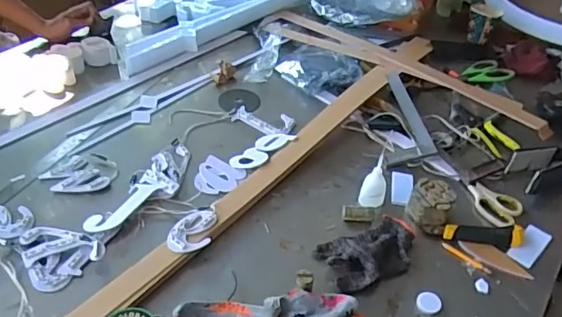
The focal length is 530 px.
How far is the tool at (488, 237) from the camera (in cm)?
86.3
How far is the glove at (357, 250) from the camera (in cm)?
82.0
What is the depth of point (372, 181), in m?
0.86
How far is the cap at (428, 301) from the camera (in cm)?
76.4
